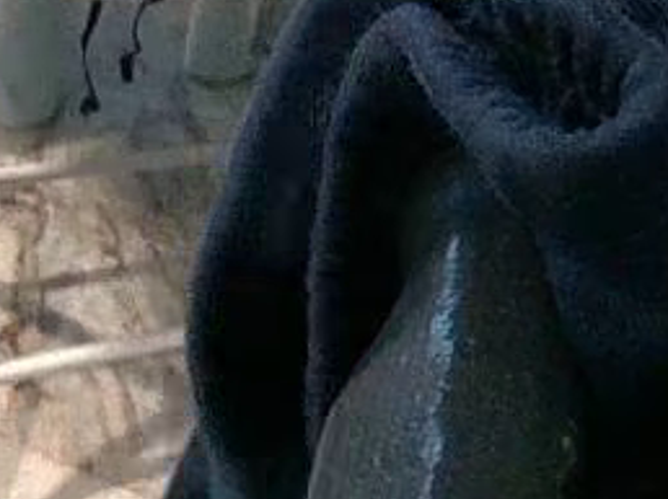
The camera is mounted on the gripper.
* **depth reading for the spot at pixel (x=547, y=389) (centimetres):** 6.2
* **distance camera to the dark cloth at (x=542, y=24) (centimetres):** 7.0
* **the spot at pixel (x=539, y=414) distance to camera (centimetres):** 6.1
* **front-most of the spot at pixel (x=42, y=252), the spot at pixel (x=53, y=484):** spot at pixel (x=53, y=484)
